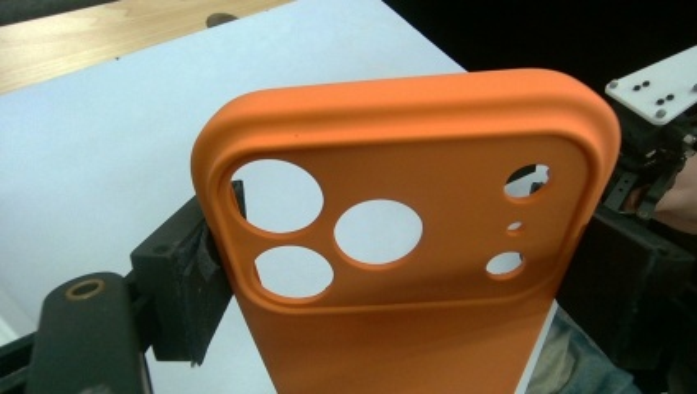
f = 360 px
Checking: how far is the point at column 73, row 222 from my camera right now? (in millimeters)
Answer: 267 millimeters
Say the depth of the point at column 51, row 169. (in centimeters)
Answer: 28.2 centimeters
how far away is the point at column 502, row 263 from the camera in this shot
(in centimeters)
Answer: 38.3 centimeters
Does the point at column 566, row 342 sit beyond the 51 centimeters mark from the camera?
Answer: No
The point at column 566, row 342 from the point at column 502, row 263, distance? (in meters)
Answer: 0.126 meters
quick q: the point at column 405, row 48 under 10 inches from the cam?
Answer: No
